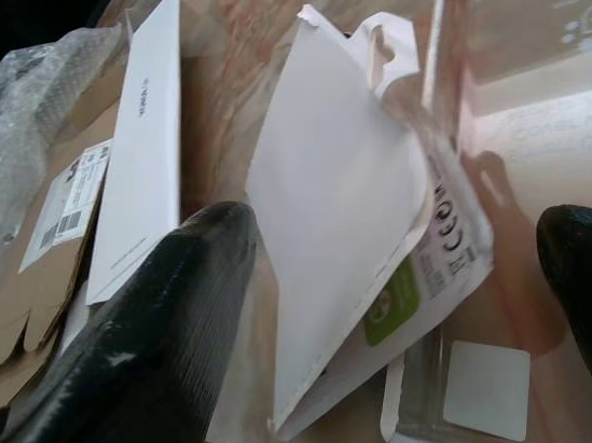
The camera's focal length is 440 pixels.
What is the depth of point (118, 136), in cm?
27.2
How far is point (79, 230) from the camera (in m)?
0.296
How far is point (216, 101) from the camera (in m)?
0.270
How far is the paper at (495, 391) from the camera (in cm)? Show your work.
Actual size ≈ 2.0 cm
Endpoints: (446, 385), (527, 396)
Size in the image = √((527 − 446)² + (396 − 385)²) = 82 px
Distance = focal length × actual size / size in the image = 440 × 2.0 / 82 = 10.7 cm
